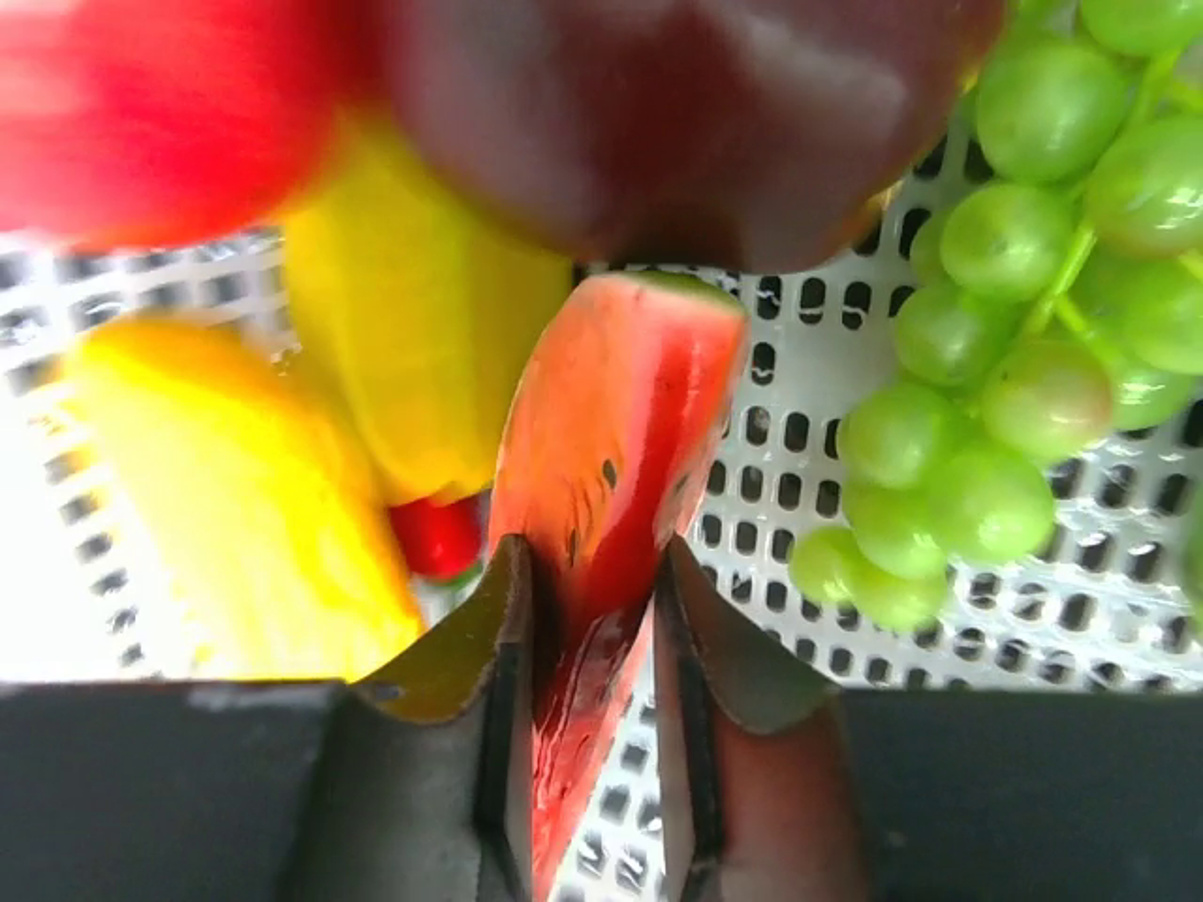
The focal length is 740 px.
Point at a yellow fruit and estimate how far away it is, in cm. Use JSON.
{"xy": [256, 497], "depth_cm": 14.4}
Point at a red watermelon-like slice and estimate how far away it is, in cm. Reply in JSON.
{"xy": [628, 380], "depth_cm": 9.9}
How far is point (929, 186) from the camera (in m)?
0.139
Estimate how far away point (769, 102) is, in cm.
8.9
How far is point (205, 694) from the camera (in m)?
0.034
